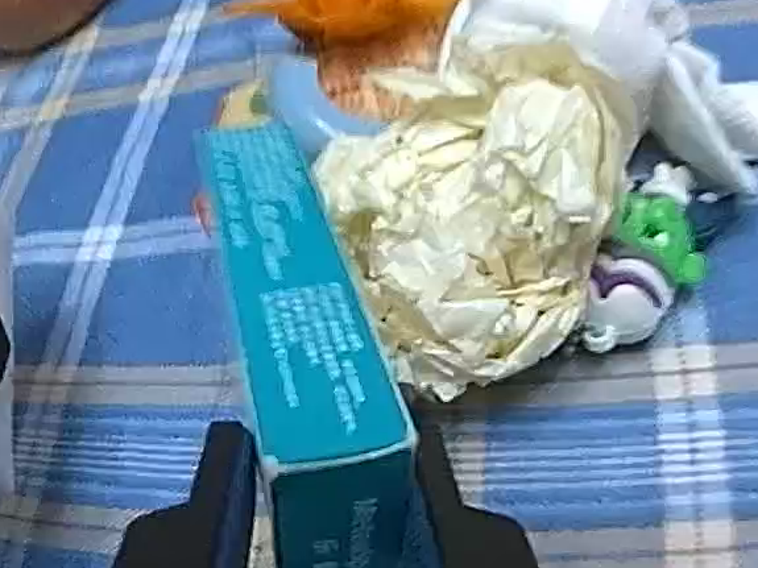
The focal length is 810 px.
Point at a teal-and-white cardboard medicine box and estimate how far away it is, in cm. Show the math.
Position in the image: (327, 413)
Endpoints: (246, 388), (385, 363)
Apparent size = √((385 − 246)² + (388 − 363)²) = 141 px
Physical size ≈ 1.9 cm
Depth = focal length × physical size / apparent size = 810 × 1.9 / 141 = 10.9 cm
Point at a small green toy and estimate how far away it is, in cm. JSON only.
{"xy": [649, 223], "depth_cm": 15.5}
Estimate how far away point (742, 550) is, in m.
0.125
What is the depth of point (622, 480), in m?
0.142
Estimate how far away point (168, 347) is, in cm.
19.9
